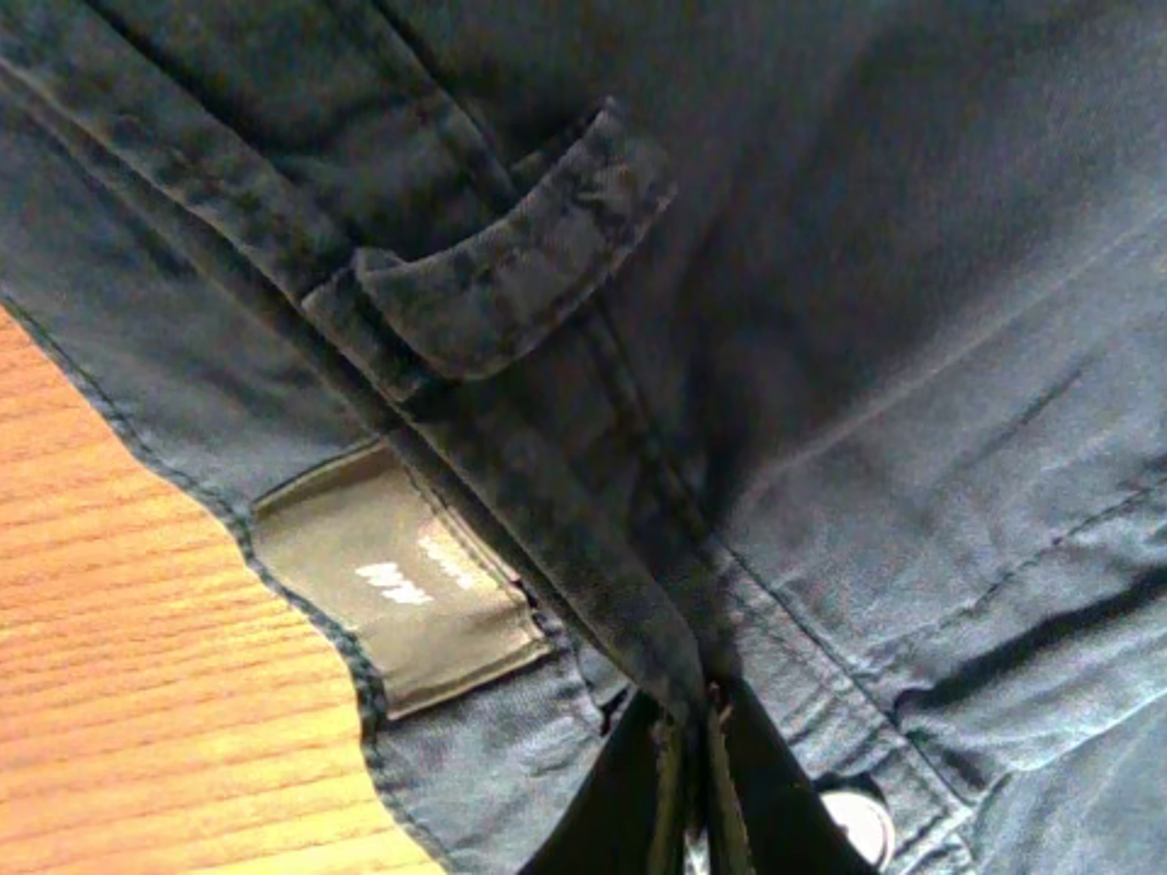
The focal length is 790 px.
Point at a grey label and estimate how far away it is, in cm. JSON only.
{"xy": [375, 550], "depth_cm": 11.8}
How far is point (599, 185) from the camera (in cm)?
10.9
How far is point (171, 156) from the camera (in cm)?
9.9
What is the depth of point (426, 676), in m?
0.128
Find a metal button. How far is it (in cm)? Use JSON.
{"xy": [861, 810], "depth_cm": 15.1}
